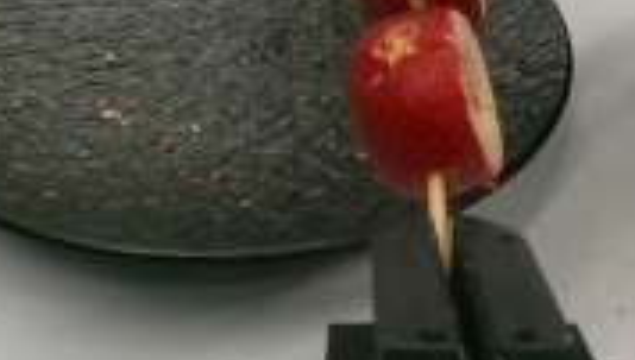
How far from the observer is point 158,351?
181 mm

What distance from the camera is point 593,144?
241mm

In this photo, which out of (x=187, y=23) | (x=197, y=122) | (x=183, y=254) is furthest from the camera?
(x=187, y=23)

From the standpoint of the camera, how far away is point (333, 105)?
238mm

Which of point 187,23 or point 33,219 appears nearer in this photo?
point 33,219

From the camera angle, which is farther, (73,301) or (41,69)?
(41,69)

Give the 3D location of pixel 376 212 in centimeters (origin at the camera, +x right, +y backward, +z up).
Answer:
(1.5, -18.9, -0.8)

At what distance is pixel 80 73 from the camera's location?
243 millimetres

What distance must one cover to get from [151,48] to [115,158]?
0.057 metres

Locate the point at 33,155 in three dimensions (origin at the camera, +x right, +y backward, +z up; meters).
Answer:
(-0.074, -0.208, 0.006)

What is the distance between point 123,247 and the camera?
0.173m

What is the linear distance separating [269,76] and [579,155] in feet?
0.328

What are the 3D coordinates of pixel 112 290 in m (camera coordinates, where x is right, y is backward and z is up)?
(-0.051, -0.194, -0.028)

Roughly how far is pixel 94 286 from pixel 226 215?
0.038m

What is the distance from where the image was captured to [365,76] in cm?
10.7

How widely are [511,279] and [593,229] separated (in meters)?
0.136

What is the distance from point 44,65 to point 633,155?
7.22 inches

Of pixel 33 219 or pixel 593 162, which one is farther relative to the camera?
pixel 593 162

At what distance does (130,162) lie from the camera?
0.212 metres

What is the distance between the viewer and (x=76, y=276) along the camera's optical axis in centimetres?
19.7

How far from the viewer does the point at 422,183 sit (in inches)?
4.39

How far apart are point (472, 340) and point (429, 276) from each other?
1.1 cm

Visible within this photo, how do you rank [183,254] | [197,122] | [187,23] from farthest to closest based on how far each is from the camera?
[187,23] > [197,122] > [183,254]
